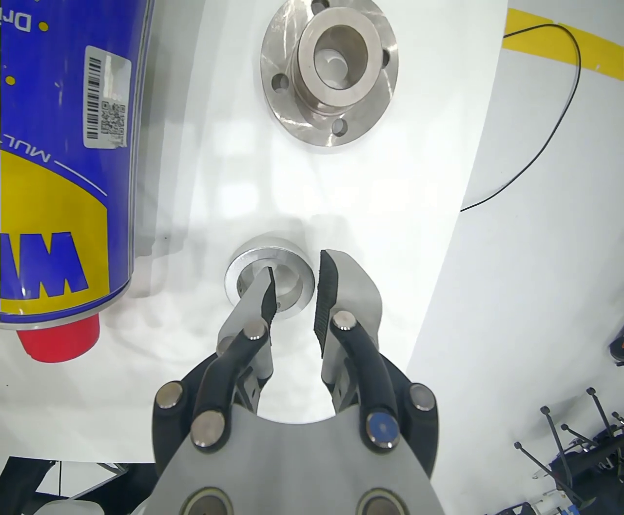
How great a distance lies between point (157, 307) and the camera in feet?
0.49

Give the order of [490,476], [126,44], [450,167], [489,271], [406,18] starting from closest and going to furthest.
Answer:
[126,44] → [406,18] → [450,167] → [489,271] → [490,476]

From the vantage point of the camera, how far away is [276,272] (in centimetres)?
13.9

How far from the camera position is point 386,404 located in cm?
6.1

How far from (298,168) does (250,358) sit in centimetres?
9.0

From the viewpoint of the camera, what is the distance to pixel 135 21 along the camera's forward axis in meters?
0.06

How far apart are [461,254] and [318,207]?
2.814 ft

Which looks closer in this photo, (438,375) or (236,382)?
(236,382)

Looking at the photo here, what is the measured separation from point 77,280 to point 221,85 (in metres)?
0.10

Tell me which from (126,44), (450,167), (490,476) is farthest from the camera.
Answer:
(490,476)

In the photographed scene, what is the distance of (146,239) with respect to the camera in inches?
5.09

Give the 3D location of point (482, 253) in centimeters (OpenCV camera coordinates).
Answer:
(61.1, 0.6, 81.7)

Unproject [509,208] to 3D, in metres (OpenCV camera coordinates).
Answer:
(0.662, -0.145, 0.757)

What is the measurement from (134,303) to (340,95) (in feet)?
0.54

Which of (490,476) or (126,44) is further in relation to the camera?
(490,476)

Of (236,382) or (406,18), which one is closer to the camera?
(236,382)

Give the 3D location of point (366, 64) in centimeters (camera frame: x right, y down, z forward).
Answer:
(2.1, -6.9, 8.4)

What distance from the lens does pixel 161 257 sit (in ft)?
0.44

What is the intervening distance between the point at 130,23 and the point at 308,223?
103 mm

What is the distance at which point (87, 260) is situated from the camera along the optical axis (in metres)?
0.08

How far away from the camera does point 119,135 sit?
0.07 metres

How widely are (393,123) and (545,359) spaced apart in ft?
5.44

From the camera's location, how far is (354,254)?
0.15 m
